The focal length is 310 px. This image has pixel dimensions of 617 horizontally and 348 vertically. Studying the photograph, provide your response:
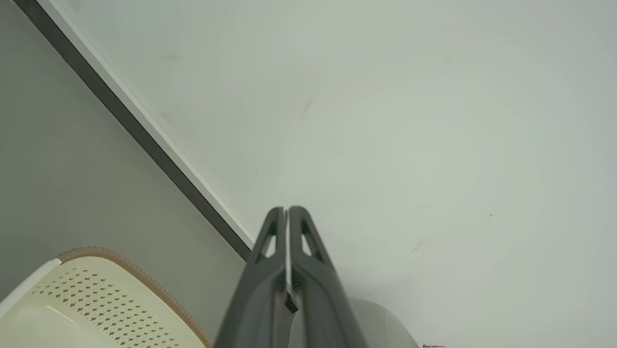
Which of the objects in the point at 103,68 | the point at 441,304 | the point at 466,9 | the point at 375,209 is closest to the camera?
the point at 466,9

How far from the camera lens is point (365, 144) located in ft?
2.076

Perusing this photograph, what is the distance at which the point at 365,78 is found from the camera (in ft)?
1.859

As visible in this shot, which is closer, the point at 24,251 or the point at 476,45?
the point at 24,251

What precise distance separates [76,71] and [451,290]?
101.4cm

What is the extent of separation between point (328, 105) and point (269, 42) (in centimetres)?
15.4

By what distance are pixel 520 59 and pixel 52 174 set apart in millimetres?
794

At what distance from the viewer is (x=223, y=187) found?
0.713m

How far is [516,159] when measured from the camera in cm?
62.6

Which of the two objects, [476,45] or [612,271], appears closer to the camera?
[476,45]

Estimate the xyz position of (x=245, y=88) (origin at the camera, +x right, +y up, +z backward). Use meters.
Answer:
(-0.120, 0.162, -0.588)

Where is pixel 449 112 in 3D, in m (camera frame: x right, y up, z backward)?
(0.254, 0.110, -0.589)

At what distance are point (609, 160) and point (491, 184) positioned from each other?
20.6 cm

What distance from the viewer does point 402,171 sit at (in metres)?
0.658

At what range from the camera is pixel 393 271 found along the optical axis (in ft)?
2.660

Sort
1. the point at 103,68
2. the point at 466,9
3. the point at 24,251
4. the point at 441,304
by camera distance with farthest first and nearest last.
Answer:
the point at 441,304
the point at 103,68
the point at 466,9
the point at 24,251

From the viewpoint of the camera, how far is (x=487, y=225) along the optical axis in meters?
0.713

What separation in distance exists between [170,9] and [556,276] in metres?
1.028

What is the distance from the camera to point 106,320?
1.368 ft

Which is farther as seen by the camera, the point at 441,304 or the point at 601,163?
the point at 441,304

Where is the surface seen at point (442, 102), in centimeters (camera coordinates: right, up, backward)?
(23.9, 12.7, -58.2)

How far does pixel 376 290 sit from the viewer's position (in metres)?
0.857

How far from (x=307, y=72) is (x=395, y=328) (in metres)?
0.557
